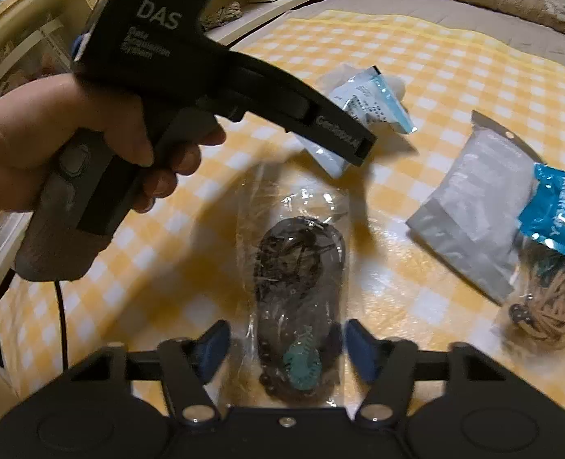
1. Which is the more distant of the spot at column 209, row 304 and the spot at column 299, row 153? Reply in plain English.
Looks like the spot at column 299, row 153.
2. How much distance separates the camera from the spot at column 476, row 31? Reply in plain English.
Its depth is about 348 mm.
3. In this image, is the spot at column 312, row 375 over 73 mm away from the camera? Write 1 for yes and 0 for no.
1
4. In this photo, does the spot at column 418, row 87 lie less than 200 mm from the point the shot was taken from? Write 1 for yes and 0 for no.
0
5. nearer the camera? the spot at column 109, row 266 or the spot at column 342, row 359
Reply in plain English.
the spot at column 342, row 359
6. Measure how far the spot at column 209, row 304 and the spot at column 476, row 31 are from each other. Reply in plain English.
Straight line: 561 mm.
